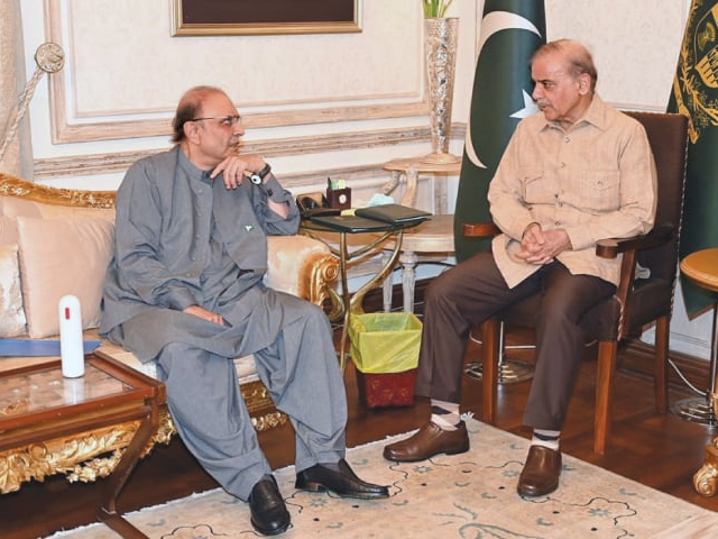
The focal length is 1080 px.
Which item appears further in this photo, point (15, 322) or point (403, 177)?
point (403, 177)

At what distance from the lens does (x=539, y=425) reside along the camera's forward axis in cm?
330

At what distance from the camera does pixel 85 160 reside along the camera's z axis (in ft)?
13.3

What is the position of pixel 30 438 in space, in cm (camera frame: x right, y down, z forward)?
(-76, 39, 252)

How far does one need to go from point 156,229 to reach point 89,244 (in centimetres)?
25

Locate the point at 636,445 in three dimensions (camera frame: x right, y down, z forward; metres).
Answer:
(0.94, 0.59, 3.62)

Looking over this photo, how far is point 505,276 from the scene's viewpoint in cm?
355

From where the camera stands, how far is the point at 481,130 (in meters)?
4.25

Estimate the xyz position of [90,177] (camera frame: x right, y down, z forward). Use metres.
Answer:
(-1.02, -0.35, 4.10)

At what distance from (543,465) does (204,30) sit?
2.19 m

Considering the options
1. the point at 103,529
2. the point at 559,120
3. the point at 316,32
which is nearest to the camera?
the point at 103,529

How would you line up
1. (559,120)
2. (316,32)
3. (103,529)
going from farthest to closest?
(316,32) → (559,120) → (103,529)

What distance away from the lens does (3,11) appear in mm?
3640

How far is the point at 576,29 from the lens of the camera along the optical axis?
4574 mm

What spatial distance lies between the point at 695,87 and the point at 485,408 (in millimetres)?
1366

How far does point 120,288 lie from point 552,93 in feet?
4.97

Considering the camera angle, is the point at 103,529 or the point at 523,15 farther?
the point at 523,15

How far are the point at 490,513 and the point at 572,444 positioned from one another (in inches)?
25.2

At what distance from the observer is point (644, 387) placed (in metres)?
4.21

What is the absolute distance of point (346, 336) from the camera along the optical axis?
3981 millimetres

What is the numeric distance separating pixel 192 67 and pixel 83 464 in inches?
66.8

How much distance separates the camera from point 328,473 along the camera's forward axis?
10.5 ft

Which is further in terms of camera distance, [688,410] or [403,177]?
[403,177]
